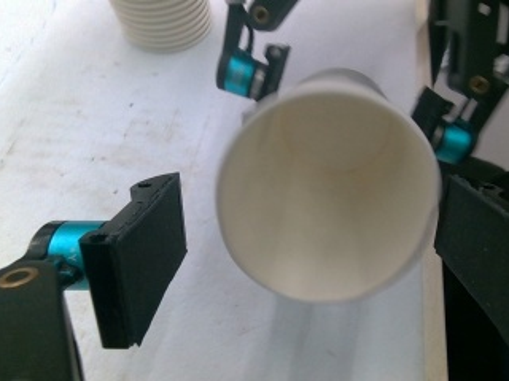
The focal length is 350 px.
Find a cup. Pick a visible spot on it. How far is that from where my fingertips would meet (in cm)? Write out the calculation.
Where the fingertips would meet: at (309, 212), depth ~ 11.4 cm
Cup: at (166, 26), depth ~ 24.5 cm
Ahead = object depth - fingertip depth = 24.5 - 11.4 = 13.1 cm
Right of the fingertips ~ -9.1 cm
Down from the fingertips ~ -12.5 cm
Straight-line distance = sqrt(ahead**2 + right**2 + down**2) = sqrt(13.1**2 + (-9.1)**2 + (-12.5)**2) = 20.3 cm
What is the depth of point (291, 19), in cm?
28.5
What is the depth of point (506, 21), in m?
0.115
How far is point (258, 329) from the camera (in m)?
0.173
